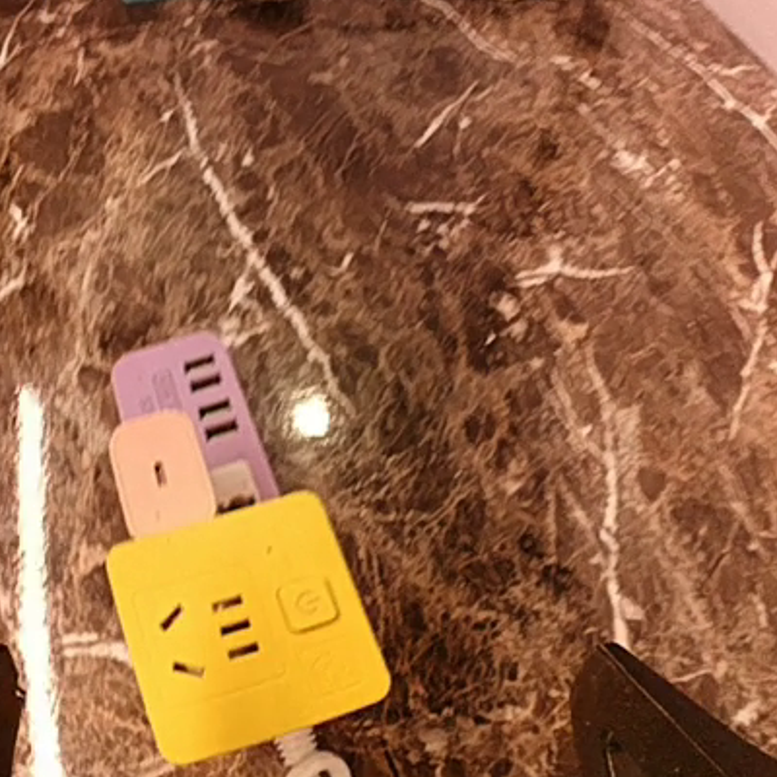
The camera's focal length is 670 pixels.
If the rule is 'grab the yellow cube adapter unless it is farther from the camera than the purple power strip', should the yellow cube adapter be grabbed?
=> Yes.
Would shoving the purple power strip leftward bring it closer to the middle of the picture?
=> No.
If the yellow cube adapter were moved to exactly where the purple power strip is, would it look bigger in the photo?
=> No.
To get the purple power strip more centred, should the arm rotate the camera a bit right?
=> No.
